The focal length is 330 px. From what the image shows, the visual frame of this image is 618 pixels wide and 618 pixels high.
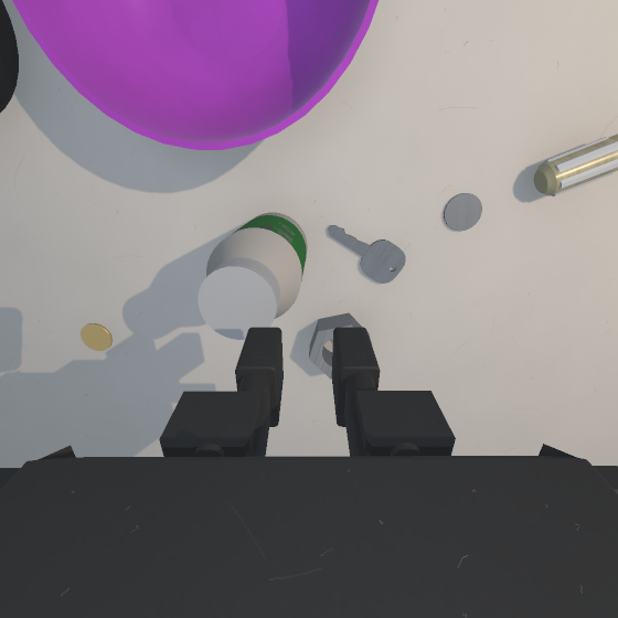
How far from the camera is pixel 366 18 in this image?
0.413ft

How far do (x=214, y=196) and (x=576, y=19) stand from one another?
0.703 feet

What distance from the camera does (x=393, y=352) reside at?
0.25 metres

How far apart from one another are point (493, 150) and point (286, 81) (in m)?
0.12

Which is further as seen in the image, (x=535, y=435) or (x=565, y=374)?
(x=535, y=435)

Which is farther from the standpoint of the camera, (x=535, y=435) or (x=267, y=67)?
(x=535, y=435)

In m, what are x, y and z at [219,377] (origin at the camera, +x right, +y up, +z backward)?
(-0.071, -0.055, -0.262)

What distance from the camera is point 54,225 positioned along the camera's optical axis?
22.0 centimetres

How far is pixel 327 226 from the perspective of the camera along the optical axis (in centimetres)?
21.3

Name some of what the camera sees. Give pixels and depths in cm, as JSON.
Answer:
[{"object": "key", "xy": [373, 255], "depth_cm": 21.6}, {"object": "bottle", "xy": [253, 275], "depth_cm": 12.0}, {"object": "coin", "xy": [462, 212], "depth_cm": 20.4}, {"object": "nut", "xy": [326, 334], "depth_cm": 22.0}]

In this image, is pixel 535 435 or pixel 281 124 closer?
pixel 281 124

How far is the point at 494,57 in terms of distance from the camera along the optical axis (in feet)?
0.58

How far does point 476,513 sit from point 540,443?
0.30 m

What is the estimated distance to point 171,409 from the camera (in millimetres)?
276

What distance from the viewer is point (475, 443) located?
277 mm

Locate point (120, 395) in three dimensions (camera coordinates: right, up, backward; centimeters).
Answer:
(-15.5, -7.2, -27.3)

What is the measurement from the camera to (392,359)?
0.817 feet

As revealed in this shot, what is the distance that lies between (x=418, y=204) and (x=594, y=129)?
0.333 ft
